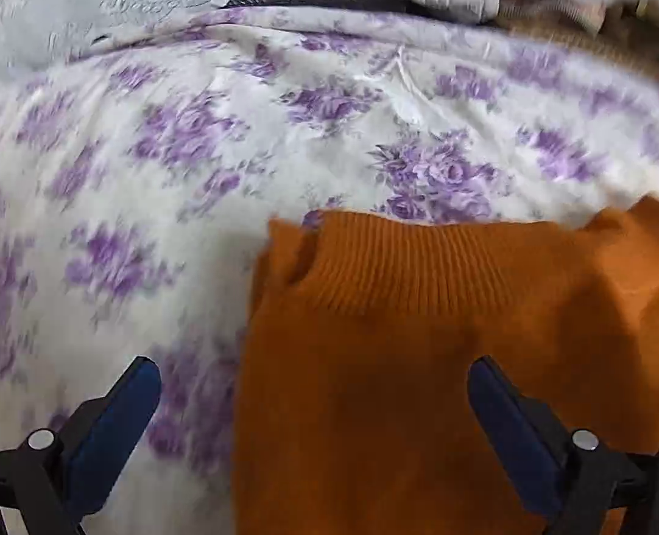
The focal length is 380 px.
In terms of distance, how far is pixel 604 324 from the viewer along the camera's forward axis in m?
0.129

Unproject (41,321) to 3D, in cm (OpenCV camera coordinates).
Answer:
(-14.2, 2.8, 14.4)

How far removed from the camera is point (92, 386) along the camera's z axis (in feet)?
0.442

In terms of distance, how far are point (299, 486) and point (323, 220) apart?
0.113 meters

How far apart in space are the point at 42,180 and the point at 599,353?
329 mm

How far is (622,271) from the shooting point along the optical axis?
147 mm

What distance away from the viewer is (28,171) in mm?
200

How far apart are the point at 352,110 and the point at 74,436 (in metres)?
0.215

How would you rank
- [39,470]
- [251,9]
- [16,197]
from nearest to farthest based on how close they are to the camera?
1. [39,470]
2. [16,197]
3. [251,9]

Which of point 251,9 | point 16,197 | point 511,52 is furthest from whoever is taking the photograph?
point 251,9

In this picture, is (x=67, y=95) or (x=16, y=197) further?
(x=67, y=95)

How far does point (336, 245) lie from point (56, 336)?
5.51 inches

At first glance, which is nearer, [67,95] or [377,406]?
[377,406]

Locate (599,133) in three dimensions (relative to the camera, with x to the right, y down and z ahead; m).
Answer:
(0.186, -0.089, 0.195)

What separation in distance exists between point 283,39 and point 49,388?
280mm

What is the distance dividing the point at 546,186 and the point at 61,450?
0.242 metres

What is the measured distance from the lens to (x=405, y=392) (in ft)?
0.427

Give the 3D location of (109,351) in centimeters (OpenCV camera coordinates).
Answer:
(-9.8, 3.9, 14.6)

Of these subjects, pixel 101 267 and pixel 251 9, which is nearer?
pixel 101 267

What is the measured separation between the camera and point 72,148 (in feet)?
0.670

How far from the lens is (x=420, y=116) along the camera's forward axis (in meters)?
0.210

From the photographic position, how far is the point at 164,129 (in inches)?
8.36

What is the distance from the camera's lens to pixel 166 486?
0.403 feet
